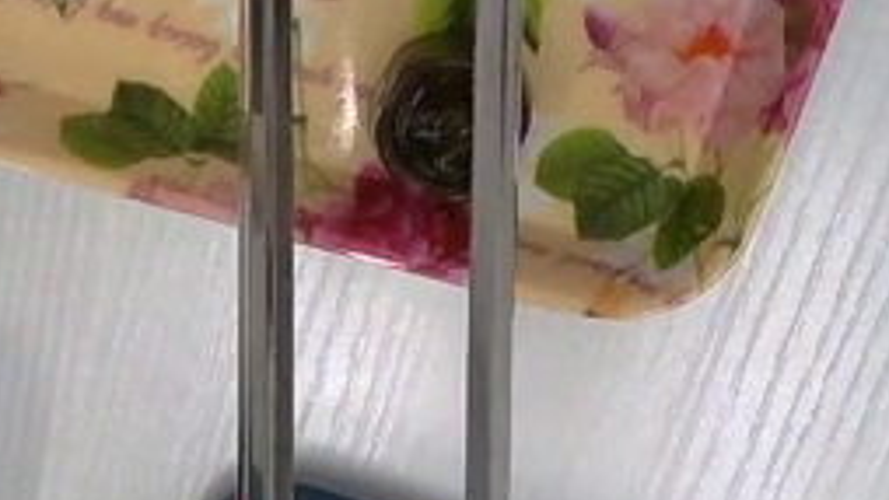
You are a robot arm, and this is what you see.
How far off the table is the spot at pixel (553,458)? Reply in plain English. It's 0 mm up.
